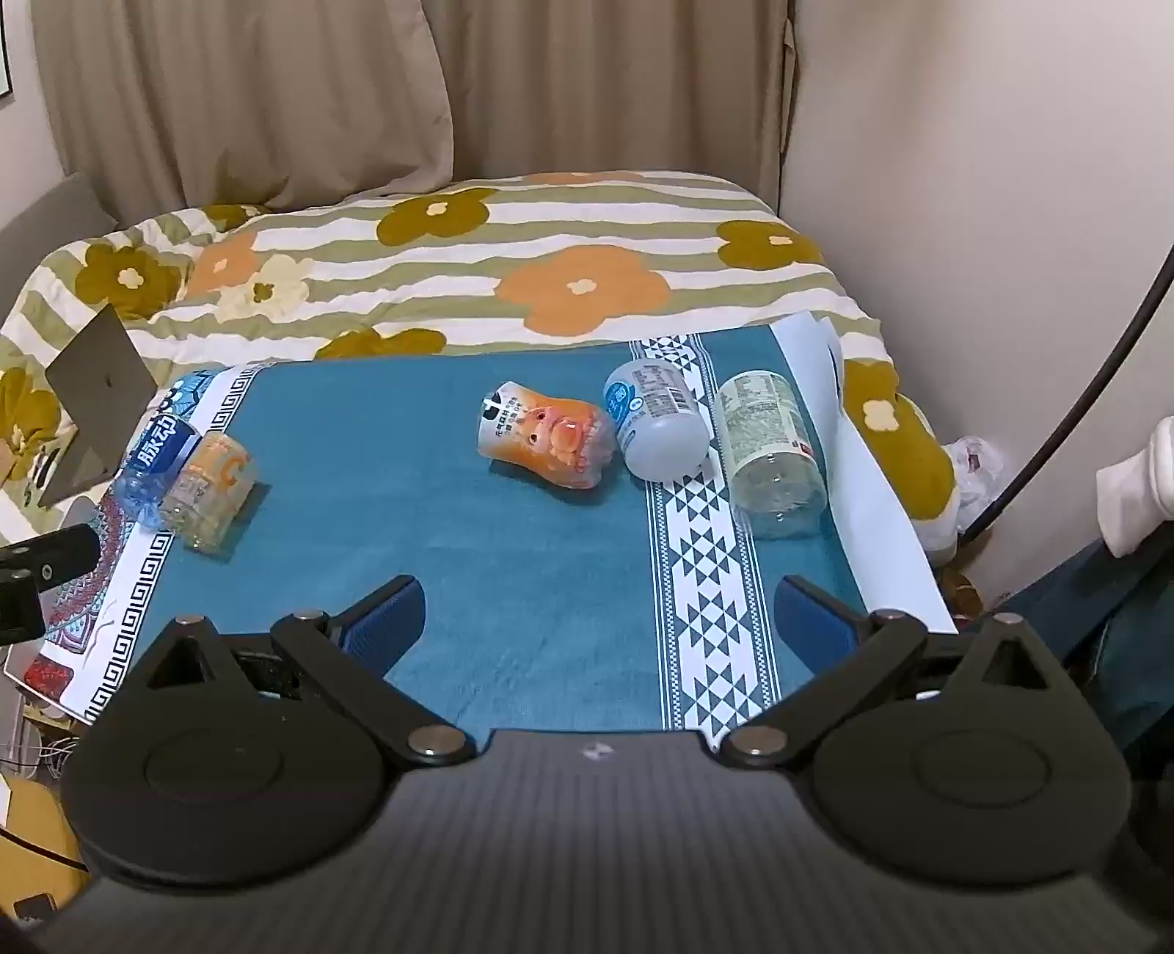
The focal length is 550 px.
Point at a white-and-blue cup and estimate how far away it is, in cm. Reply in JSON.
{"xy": [657, 419], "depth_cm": 36.0}
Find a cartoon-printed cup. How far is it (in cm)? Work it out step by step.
Pixel: (547, 434)
Edges: (479, 418), (613, 456)
Span in pixels = sqrt((613 - 479)**2 + (456 - 418)**2) = 139 px
Physical span ~ 9.6 cm
Depth = focal length * physical span / span in pixels = 550 * 9.6 / 139 = 38.0 cm
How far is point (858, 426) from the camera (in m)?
0.58
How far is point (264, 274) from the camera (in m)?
1.04
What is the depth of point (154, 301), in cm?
99.2
